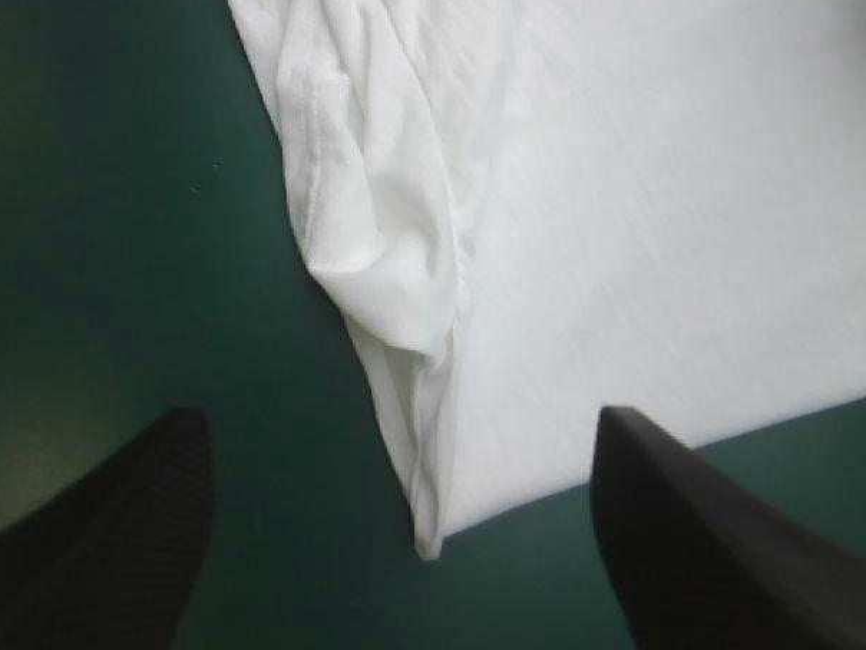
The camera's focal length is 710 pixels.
Input: how far sideways is the T-shirt located at (624, 218) from the tool tip
(Unit: centimeters)
Output: right: 10 centimetres
Input: What's the approach-axis offset to the T-shirt located at (624, 218) from the fingertips? (Unit: centimeters)
Output: approx. 19 centimetres
